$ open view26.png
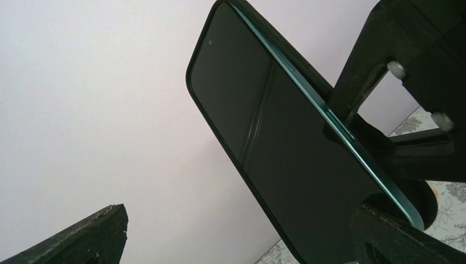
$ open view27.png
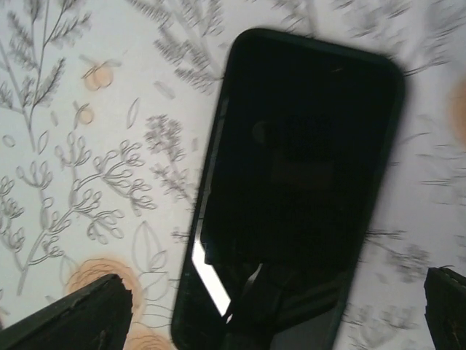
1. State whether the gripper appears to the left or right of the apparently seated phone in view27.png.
Left
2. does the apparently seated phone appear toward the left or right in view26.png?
Right
